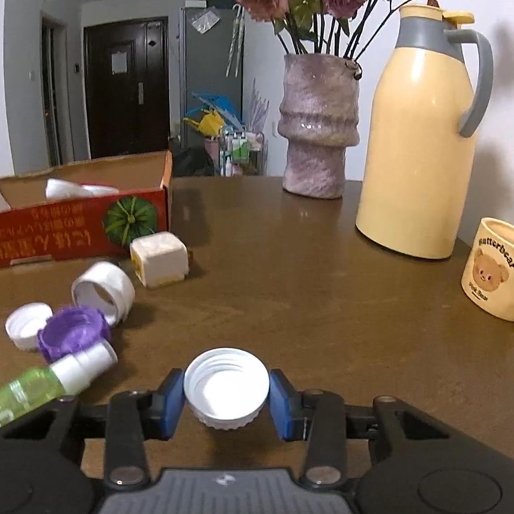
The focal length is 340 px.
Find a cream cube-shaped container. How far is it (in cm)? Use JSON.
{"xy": [159, 260], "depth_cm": 28.4}
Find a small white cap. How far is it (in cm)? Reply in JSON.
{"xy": [24, 324], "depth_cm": 22.4}
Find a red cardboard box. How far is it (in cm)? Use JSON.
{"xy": [46, 239], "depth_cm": 31.8}
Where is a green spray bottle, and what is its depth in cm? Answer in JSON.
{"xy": [19, 398], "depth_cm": 15.1}
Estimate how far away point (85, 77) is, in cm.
357.5
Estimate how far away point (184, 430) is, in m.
0.18
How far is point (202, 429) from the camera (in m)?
0.18
